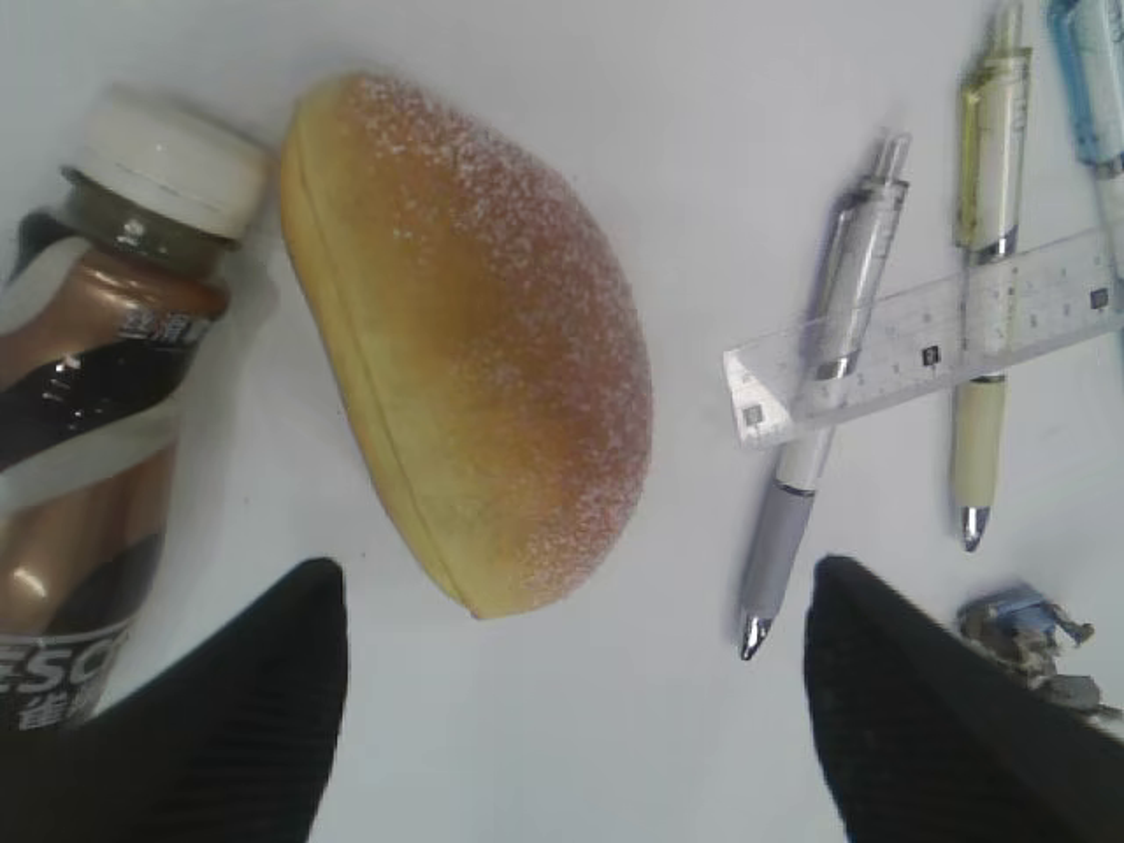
The bread at (x=466, y=288): how wide? Reply in plain English.

To grasp the bread at (x=466, y=288), the gripper must open about 58 millimeters.

Check the length of the bread at (x=466, y=288). Reply in plain English.

The longest measurement of the bread at (x=466, y=288) is around 108 millimeters.

